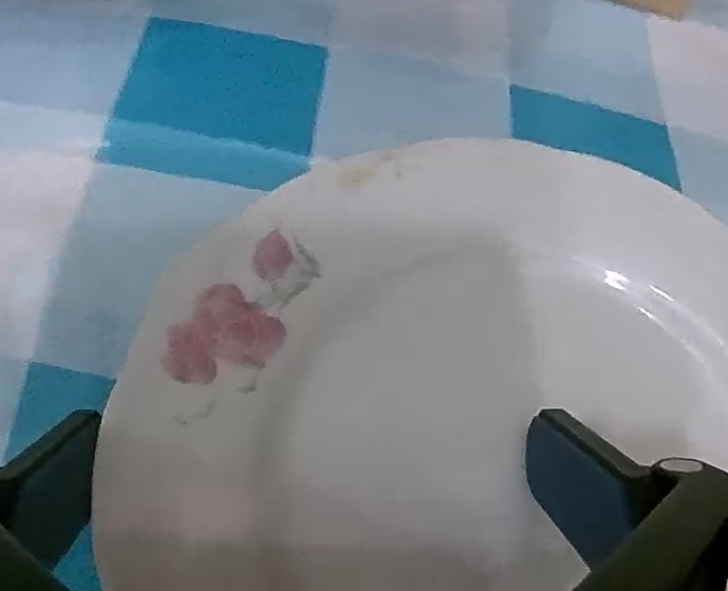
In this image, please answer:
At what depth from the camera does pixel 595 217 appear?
184mm

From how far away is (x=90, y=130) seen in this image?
19.5cm

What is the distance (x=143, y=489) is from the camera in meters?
0.14

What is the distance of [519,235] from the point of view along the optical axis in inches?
7.23

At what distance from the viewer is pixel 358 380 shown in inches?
6.47

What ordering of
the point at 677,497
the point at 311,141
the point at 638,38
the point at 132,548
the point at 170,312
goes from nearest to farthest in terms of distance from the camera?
1. the point at 677,497
2. the point at 132,548
3. the point at 170,312
4. the point at 311,141
5. the point at 638,38

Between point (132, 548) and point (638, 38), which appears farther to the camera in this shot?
point (638, 38)

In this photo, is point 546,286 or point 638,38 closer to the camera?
point 546,286

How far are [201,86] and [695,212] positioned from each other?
0.444 feet

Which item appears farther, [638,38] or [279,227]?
[638,38]

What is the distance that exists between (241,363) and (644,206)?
10.4 centimetres

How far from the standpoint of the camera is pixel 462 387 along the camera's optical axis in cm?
16.8

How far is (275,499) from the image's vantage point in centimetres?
15.0

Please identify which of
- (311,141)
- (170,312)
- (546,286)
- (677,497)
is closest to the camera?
(677,497)

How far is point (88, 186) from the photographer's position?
18.8cm

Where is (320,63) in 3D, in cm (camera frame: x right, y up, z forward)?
(-1.2, 6.7, 22.0)

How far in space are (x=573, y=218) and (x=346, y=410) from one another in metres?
0.07

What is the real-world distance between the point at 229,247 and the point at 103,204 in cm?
4.3

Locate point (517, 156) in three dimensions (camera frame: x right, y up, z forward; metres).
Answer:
(0.037, 0.033, 0.187)

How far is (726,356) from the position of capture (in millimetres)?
176

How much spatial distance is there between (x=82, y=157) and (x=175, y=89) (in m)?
0.03

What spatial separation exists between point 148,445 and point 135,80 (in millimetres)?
110

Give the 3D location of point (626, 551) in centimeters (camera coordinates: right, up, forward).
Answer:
(3.0, -3.0, 8.5)
